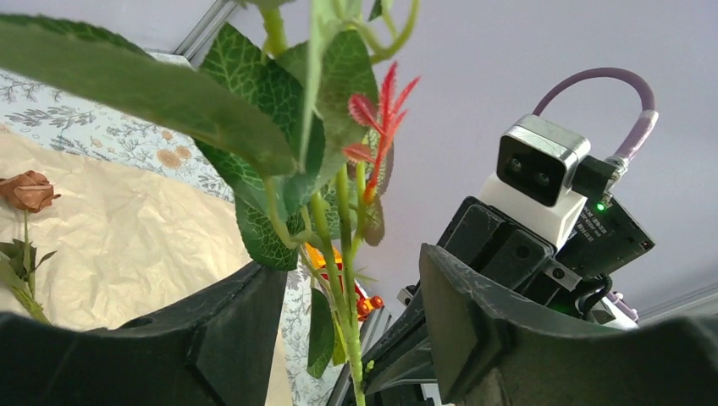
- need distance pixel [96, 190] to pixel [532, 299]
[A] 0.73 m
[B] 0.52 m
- B
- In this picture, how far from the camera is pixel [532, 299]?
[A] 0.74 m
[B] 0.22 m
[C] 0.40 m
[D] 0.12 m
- B
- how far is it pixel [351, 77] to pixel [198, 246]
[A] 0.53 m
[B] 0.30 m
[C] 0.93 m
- A
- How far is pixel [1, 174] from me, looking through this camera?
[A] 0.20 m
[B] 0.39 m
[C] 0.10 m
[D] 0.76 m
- B
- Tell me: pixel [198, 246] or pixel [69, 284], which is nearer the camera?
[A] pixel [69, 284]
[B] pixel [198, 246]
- A
